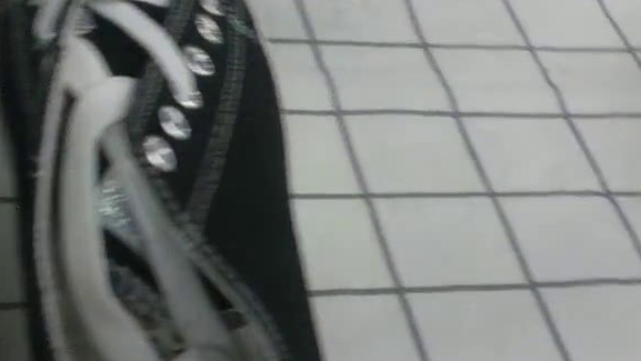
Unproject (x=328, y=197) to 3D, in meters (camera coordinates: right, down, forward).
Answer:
(0.003, 0.006, 0.343)

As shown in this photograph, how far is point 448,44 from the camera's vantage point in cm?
41.7

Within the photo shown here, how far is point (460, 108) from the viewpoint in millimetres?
392

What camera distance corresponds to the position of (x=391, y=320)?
314 mm

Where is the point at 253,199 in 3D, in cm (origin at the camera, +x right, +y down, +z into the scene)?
(-1.8, 0.5, 26.3)

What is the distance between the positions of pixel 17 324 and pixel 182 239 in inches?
2.82

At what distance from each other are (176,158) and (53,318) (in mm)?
61

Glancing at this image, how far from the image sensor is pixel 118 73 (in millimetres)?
257

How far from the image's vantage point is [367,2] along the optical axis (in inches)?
16.66

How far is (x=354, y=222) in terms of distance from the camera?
0.338 meters

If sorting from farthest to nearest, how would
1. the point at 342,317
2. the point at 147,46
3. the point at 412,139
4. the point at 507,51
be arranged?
the point at 507,51
the point at 412,139
the point at 342,317
the point at 147,46

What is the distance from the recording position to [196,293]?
9.51 inches

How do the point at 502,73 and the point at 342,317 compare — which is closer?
the point at 342,317

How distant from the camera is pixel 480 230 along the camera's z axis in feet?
1.148

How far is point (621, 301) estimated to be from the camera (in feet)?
1.123

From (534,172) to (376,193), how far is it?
0.218 ft

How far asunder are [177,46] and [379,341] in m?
0.108

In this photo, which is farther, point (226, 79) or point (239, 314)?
point (226, 79)

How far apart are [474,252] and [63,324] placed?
0.161 m

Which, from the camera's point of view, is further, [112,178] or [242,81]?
[242,81]

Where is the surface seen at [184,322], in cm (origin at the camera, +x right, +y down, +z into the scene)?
(-3.3, 3.5, 24.1)

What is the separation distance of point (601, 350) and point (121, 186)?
0.562ft

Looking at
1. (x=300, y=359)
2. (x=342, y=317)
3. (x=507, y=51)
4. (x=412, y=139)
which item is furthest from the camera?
(x=507, y=51)
